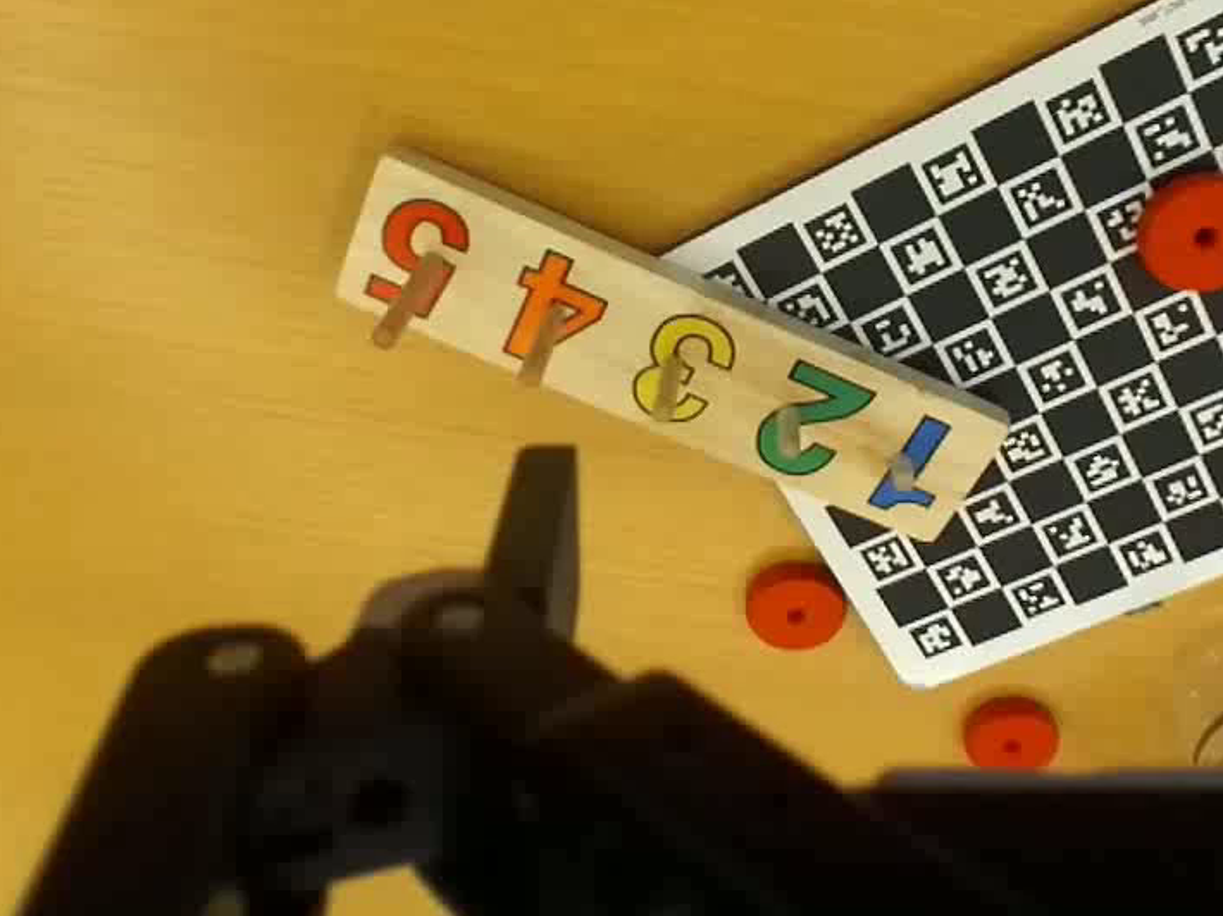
The real-world distance between the orange token at (1201, 228) and the wooden numbered peg board at (757, 365) is approximately 14.0cm.
Judging by eye, the orange token at (1201, 228) is 37.8cm from the camera.
Judging from the image, the wooden numbered peg board is about 21.4cm long.
The distance from the camera to the wooden numbered peg board is 40.1cm.
